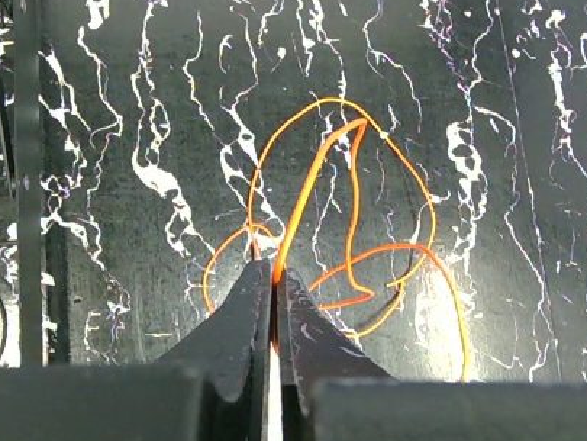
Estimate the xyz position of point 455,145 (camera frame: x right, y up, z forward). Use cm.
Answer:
(11.7, 5.4, 40.9)

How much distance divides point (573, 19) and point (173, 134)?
0.338m

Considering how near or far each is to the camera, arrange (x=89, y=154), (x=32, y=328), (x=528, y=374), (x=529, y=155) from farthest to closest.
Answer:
(x=529, y=155) > (x=528, y=374) > (x=89, y=154) > (x=32, y=328)

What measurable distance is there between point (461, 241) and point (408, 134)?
85 millimetres

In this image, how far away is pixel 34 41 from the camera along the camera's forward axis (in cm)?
33.9

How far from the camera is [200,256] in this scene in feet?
1.148

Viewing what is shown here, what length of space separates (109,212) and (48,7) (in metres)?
0.135

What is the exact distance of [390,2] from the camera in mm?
412

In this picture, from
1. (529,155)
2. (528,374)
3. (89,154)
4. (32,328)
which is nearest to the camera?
(32,328)

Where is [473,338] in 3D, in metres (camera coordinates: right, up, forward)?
(0.124, -0.081, 0.392)

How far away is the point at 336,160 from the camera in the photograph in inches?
15.08

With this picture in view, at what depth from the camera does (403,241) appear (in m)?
0.388

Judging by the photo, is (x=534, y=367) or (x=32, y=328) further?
(x=534, y=367)

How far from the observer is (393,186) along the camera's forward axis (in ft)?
1.284

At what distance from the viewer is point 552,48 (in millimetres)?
446

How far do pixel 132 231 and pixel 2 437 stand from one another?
320 millimetres

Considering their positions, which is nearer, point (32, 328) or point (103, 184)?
point (32, 328)

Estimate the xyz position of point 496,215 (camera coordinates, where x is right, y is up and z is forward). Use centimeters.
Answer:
(14.7, 0.4, 41.0)

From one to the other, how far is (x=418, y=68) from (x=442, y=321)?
181mm

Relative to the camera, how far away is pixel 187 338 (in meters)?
0.093

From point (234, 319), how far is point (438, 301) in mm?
310

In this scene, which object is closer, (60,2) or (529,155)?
(60,2)

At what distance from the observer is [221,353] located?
87mm
